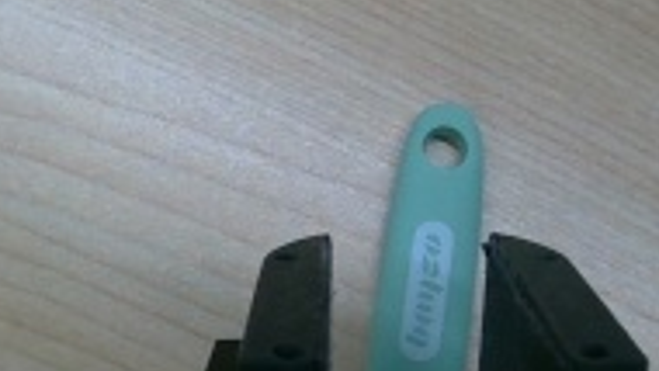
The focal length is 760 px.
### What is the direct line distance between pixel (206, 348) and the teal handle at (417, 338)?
Pixel (206, 348) and the teal handle at (417, 338) sit about 1.6 inches from each other.

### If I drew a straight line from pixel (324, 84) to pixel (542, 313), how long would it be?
Pixel (324, 84) and pixel (542, 313) are 3.1 inches apart.

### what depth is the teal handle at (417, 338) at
The z-distance from the camera to the teal handle at (417, 338) is 5.3 inches.

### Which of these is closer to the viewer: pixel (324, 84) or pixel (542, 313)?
Of the two, pixel (324, 84) and pixel (542, 313), the one nearest the camera is pixel (542, 313).

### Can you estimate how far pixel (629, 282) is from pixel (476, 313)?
Pixel (629, 282) lies at a distance from pixel (476, 313) of about 1.2 inches.

